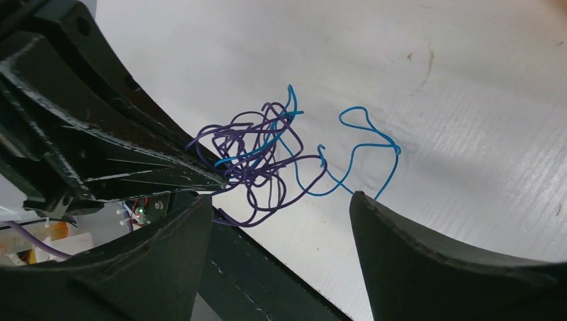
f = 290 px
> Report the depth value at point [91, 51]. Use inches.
5 inches
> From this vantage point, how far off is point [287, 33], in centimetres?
29 centimetres
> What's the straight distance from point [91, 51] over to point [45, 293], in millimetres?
125 millimetres
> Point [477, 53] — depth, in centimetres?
20 centimetres
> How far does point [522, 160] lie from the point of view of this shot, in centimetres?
19 centimetres
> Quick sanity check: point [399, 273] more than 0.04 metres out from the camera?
yes
